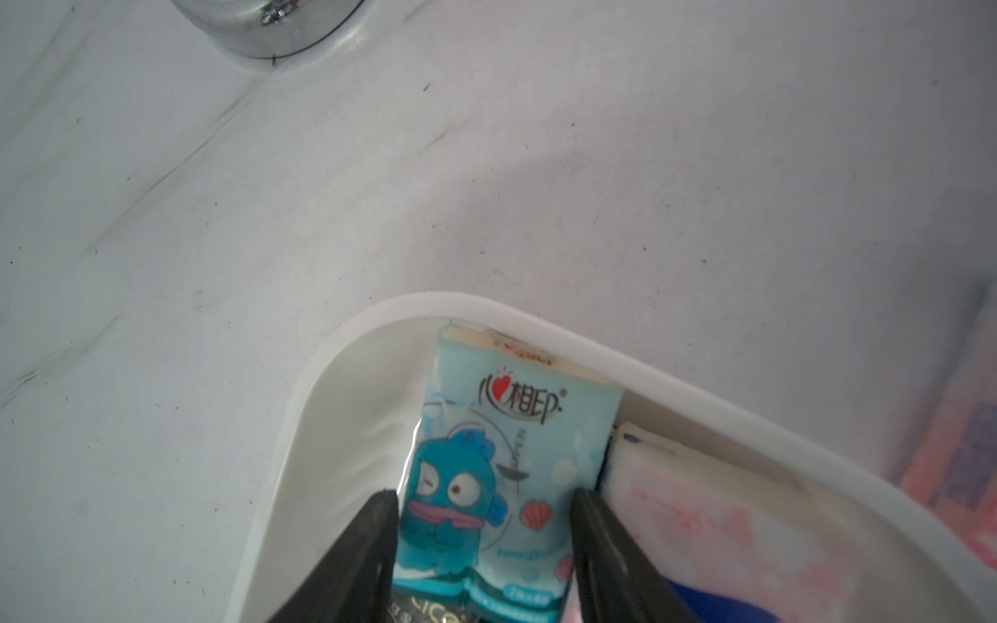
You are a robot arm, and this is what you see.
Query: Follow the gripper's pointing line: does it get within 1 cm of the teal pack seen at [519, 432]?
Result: no
